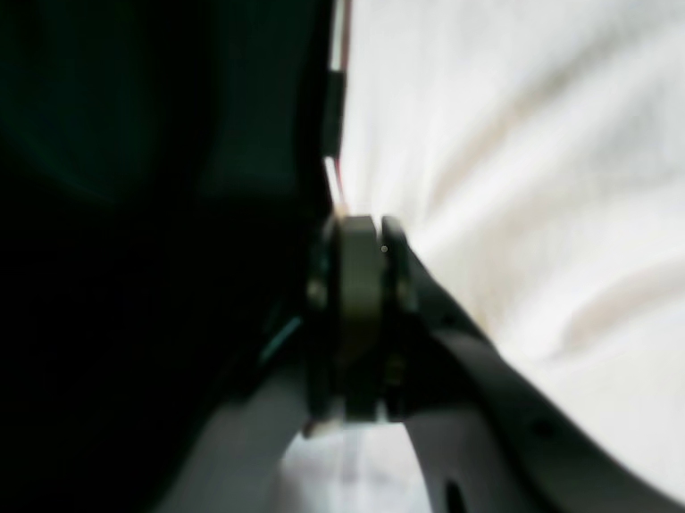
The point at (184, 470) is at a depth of 5.6 cm.
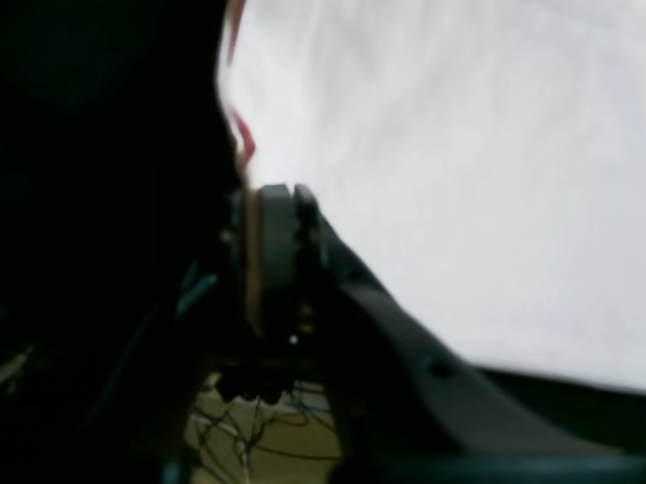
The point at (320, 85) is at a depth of 16.8 cm.
